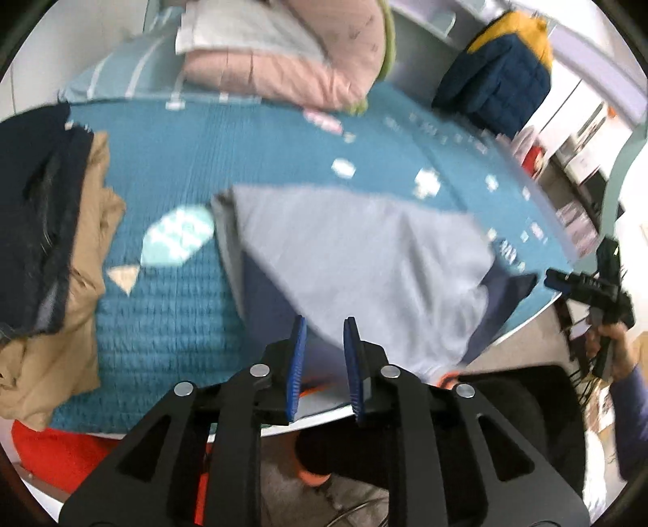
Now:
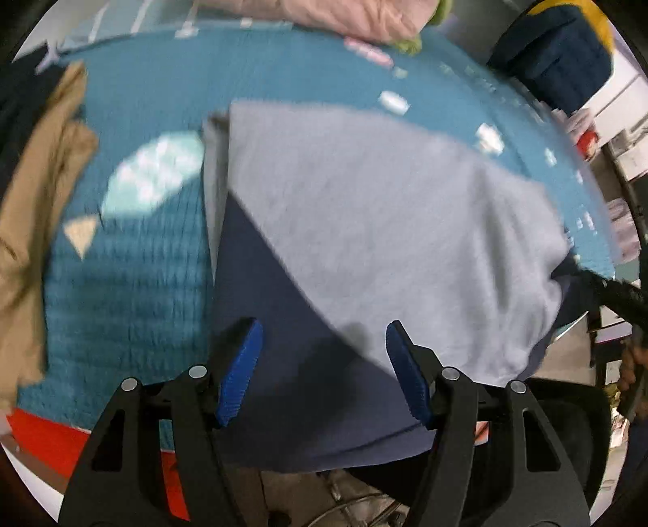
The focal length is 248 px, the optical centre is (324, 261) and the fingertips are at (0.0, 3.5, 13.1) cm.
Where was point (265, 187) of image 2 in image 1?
[262, 246]
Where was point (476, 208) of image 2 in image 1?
[403, 245]
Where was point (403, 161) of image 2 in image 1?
[348, 218]
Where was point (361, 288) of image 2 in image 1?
[329, 302]
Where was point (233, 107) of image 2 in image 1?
[236, 190]
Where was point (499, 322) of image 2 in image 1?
[428, 319]
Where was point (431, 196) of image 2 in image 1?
[369, 242]
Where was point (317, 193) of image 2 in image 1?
[296, 246]
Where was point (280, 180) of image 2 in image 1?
[271, 241]
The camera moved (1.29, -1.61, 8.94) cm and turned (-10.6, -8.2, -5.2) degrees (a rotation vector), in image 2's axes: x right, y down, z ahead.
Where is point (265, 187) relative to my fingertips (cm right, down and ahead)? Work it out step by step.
In image 1: (262, 246)
Lens distortion: small
With the camera's turn undone = (262, 246) rotated by (10.6, 8.2, 5.2) degrees = (301, 196)
Parallax in x = 301 - 265 = 36 px
Pixels from centre = 301 - 324 = -23 px
Depth = (focal length * move right - pixels from centre * move ahead) / parallax = (248 * 1.29 - (-23) * 8.94) / 36 = (319.92 - (-205.62)) / 36 = 525.54 / 36 = 14.6 cm
Right of the camera ~ -3.6 cm
Down from the camera ~ -4.6 cm
From the fingertips = (right, down, depth) - fingertips = (-3.6, -4.6, 14.6) - (0.0, 3.5, 13.1) = (-3.6, -8.1, 1.5) cm
If I closed now, would that point be between the fingertips? no
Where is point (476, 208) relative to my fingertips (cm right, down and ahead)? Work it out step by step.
In image 1: (403, 245)
Lens distortion: too large to triangulate
Depth by eye ~ 19.6 cm
Right of the camera ~ 14.2 cm
Down from the camera ~ -4.9 cm
From the fingertips = (right, down, depth) - fingertips = (14.2, -4.9, 19.6) - (0.0, 3.5, 13.1) = (14.2, -8.4, 6.5) cm
If I closed now, would that point be between the fingertips? no
